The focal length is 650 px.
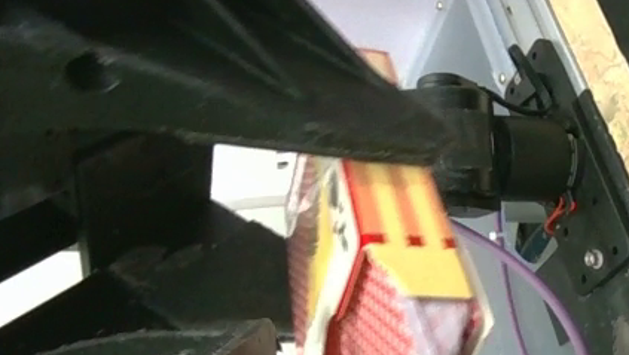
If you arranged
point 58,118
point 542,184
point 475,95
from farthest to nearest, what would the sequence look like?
point 542,184 → point 475,95 → point 58,118

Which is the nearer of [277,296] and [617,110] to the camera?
[277,296]

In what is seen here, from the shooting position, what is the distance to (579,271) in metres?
0.438

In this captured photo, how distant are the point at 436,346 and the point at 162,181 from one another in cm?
12.3

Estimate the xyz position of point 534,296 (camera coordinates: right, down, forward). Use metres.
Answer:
(0.180, 0.097, 0.503)

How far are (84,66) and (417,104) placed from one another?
0.075 meters

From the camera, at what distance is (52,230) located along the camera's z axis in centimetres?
20.2

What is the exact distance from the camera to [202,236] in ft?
0.728

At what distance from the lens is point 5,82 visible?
13.5 cm

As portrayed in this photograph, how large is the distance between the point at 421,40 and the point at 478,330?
2.171ft

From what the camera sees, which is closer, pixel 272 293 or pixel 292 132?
pixel 292 132

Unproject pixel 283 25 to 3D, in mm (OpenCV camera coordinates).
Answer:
(-7, -39, 180)

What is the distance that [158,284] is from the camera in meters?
0.203

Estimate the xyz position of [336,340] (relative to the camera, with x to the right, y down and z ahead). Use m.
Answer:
(0.005, 0.039, 0.153)

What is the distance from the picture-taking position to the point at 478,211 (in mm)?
424

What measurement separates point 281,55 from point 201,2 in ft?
0.072

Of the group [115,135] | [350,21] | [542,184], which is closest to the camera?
[115,135]

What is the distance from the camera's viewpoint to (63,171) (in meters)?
0.183

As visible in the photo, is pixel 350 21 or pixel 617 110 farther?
pixel 350 21

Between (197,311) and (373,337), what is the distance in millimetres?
79

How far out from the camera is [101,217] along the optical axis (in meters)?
0.199

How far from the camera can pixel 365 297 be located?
0.446 feet

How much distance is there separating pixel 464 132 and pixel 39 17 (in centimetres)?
29.2
